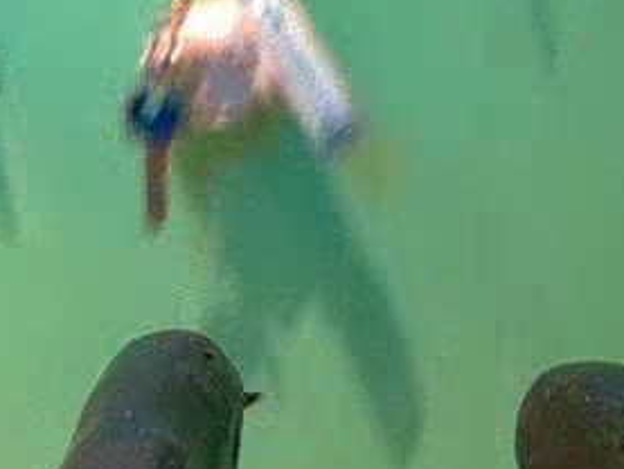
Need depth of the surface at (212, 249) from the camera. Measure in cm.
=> Roughly 32 centimetres
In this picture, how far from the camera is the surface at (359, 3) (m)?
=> Roughly 0.28 metres
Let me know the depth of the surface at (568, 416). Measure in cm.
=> Roughly 9 centimetres
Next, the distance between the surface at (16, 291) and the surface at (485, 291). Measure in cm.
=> Roughly 17 centimetres
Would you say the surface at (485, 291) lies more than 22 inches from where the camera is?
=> No
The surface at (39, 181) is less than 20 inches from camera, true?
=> Yes
